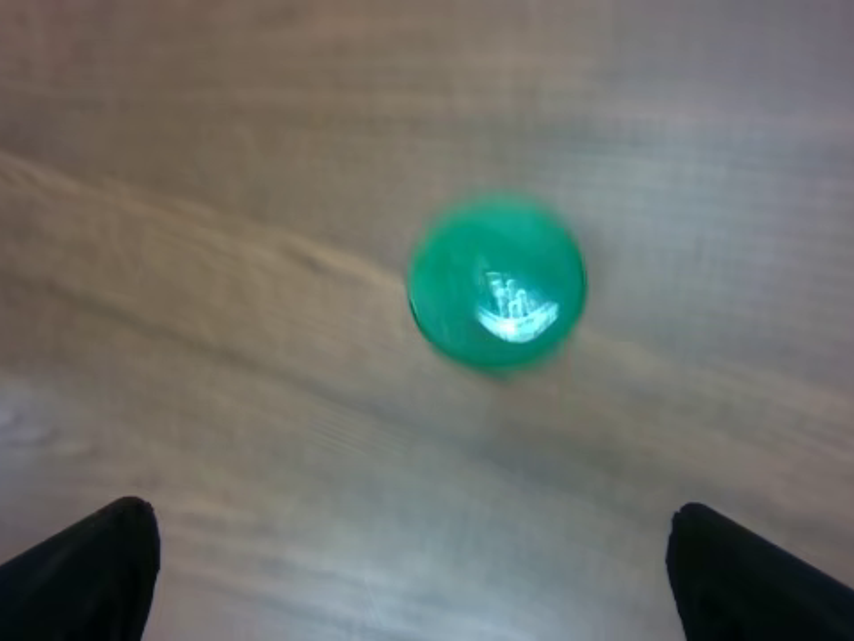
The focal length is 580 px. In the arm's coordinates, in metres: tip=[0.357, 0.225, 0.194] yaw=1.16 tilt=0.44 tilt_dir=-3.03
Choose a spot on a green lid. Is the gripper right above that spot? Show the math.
Green lid: pixel (495, 282)
Where the gripper would land: (510, 368)
Error right in the picture ≈ 0.001 m
Error up in the picture ≈ 0.042 m
Picture right, in the arm's axes = (cos(yaw), sin(yaw)) = (cos(1.16), sin(1.16)) = (0.399, 0.917)
Picture up, in the arm's axes = (-sin(yaw), cos(yaw)) = (-0.917, 0.399)
Move = error right × picture right + error up × picture up = 0.001 × (0.399, 0.917) + 0.042 × (-0.917, 0.399) = (-0.038, 0.018) m
New position = tip + move = (0.357, 0.225) + (-0.038, 0.018) = (0.319, 0.243) m
Distance to move = √((-0.038)² + 0.018²) = 0.042 m
Lined up (within 0.02 m)? 0.042 ≥ 0.02, so no
